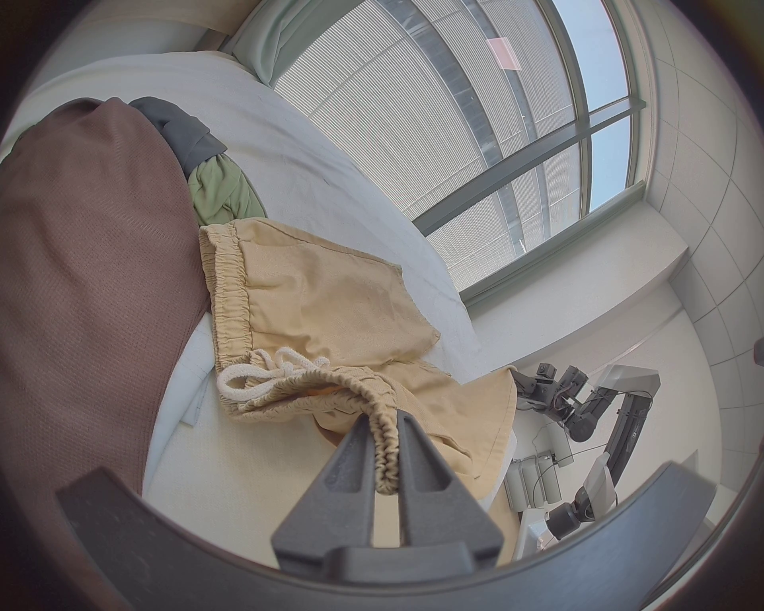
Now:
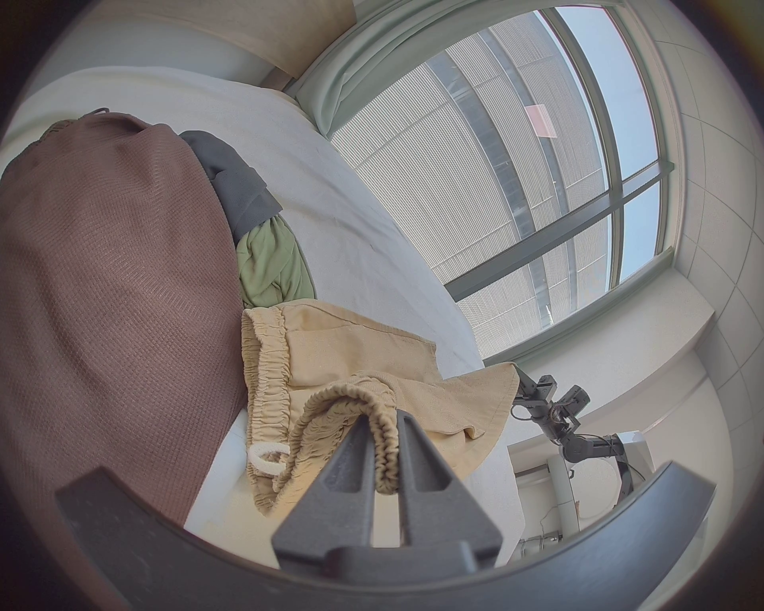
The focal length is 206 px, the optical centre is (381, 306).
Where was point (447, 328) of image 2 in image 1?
[415, 258]
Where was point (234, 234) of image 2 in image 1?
[185, 170]
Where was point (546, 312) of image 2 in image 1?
[520, 245]
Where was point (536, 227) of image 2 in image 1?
[504, 157]
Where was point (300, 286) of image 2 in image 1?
[249, 206]
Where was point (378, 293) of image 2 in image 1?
[335, 220]
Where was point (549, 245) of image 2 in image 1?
[516, 172]
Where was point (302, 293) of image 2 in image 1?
[252, 212]
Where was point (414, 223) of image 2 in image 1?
[373, 161]
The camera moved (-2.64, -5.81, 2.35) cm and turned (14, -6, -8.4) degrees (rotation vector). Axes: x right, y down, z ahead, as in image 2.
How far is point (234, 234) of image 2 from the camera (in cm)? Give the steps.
Match in image 1: (185, 170)
Lens distortion: too large to triangulate
Estimated depth: about 15.8 cm
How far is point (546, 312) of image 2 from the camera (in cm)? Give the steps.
Match in image 1: (520, 245)
Lens distortion: too large to triangulate
Estimated depth: about 157.8 cm
